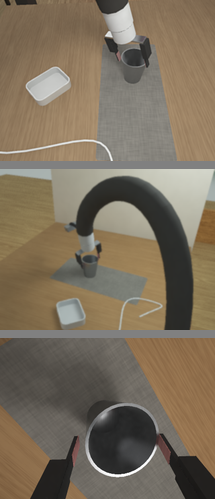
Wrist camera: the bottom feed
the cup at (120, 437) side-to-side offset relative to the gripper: 6 millimeters to the right
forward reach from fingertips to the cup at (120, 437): 41 millimeters
